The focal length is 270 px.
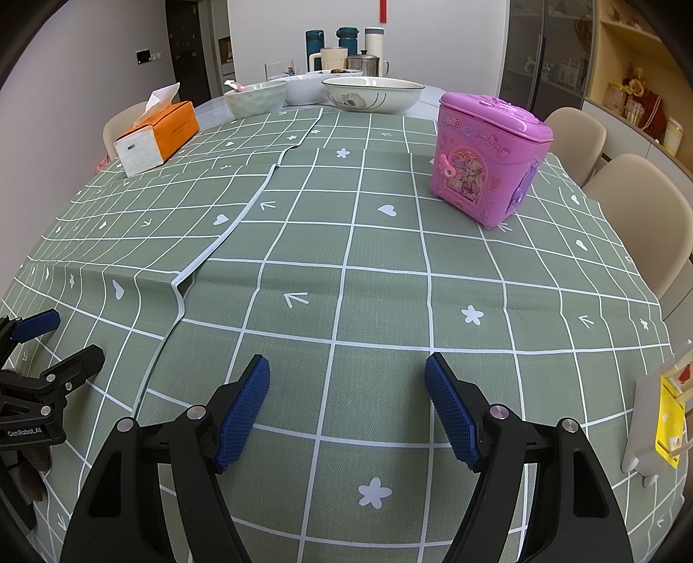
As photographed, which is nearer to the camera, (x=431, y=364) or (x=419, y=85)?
(x=431, y=364)

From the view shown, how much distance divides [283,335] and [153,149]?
374 mm

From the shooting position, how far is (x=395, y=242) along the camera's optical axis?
17.5 cm

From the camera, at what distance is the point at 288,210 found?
200 millimetres

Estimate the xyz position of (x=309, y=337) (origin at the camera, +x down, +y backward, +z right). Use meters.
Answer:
(0.023, -0.133, -0.019)

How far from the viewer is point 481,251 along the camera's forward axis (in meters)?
0.170

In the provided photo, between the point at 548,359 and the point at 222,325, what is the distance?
18.7cm

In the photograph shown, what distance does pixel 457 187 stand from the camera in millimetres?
184

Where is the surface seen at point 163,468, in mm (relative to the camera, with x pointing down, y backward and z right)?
(87, -85, -90)

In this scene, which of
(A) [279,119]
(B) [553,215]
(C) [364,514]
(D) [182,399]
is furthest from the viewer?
(A) [279,119]

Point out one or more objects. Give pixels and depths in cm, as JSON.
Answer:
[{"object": "pink toy bin", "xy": [490, 160], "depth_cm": 14.5}]

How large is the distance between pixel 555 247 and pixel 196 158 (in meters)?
0.432

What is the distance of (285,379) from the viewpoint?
11.9 centimetres

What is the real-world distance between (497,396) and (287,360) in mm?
106

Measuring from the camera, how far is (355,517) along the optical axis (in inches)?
3.15

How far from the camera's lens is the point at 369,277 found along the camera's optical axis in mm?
156

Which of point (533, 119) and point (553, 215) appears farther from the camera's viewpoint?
point (553, 215)

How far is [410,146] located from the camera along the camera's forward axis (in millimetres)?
285
